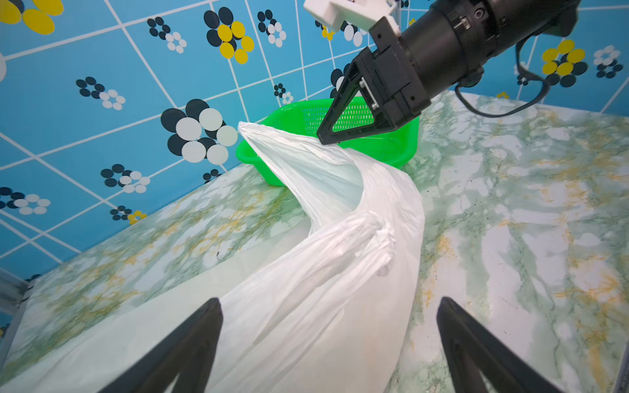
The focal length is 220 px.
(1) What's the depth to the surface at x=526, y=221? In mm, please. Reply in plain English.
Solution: The surface at x=526, y=221 lies at roughly 331 mm from the camera.
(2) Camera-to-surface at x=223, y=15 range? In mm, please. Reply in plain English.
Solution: The estimated depth of the surface at x=223, y=15 from the camera is 513 mm.
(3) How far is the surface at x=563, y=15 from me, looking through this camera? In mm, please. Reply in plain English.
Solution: Along the camera's viewing axis, the surface at x=563, y=15 is 152 mm out.
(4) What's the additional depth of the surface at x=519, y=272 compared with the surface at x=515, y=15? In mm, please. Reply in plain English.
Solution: In this image, the surface at x=519, y=272 is behind the surface at x=515, y=15 by roughly 136 mm.
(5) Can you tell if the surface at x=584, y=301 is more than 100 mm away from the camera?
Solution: Yes
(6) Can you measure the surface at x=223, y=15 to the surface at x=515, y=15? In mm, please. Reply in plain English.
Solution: Measured in 3D, the distance from the surface at x=223, y=15 to the surface at x=515, y=15 is 583 mm.
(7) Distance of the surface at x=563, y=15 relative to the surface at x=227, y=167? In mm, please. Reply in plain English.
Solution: Measured in 3D, the distance from the surface at x=227, y=167 to the surface at x=563, y=15 is 678 mm.
